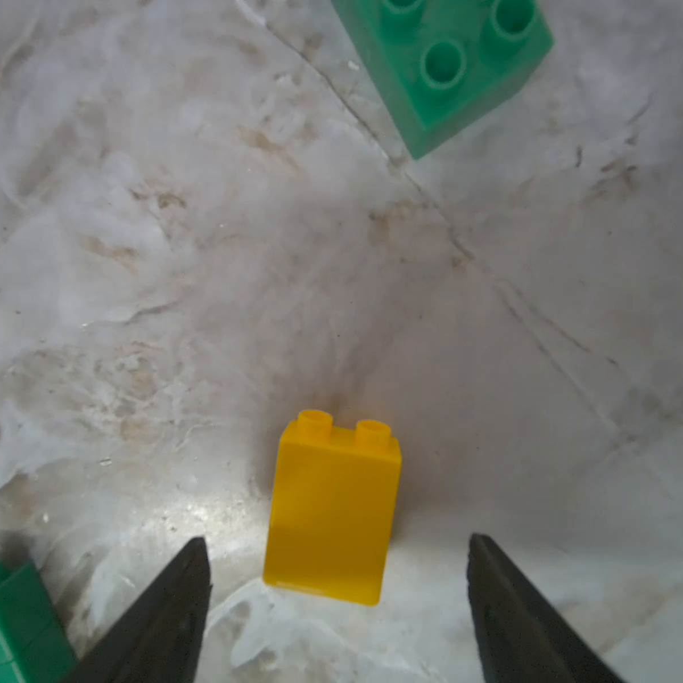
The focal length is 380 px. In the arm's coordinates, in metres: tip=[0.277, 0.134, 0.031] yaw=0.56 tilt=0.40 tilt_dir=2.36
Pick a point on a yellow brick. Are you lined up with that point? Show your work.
Yellow brick: pixel (335, 485)
Where the gripper would land: (344, 548)
Error right in the picture ≈ -0.002 m
Error up in the picture ≈ 0.015 m
Picture right, in the arm's axes = (cos(yaw), sin(yaw)) = (cos(0.56), sin(0.56)) = (0.847, 0.531)
Picture up, in the arm's axes = (-sin(yaw), cos(yaw)) = (-0.531, 0.847)
Move = error right · picture right + error up · picture up = -0.002 · (0.847, 0.531) + 0.015 · (-0.531, 0.847) = (-0.010, 0.012) m
Target = tip + move = (0.277, 0.134) + (-0.010, 0.012) = (0.267, 0.146) m
Length of the move = √((-0.010)² + 0.012²) = 0.016 m
Lined up (within 0.02 m)? 0.016 < 0.02, so yes
